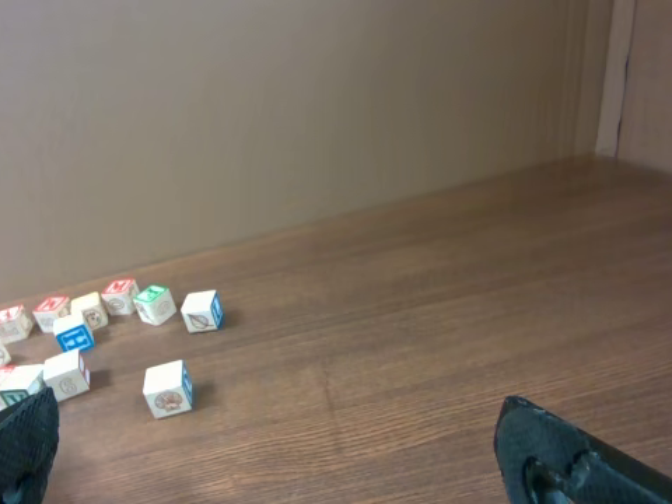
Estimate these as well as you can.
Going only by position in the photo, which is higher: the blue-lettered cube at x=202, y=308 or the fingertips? the blue-lettered cube at x=202, y=308
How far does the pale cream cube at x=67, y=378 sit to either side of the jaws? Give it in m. left: 0.185 metres
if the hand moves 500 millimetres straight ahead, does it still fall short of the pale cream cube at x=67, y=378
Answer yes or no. no
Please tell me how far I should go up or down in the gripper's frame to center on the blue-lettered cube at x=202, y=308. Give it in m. down: 0.164 metres
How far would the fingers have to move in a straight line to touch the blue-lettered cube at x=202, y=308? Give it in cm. 35.6 centimetres
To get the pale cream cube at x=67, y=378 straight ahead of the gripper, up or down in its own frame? down
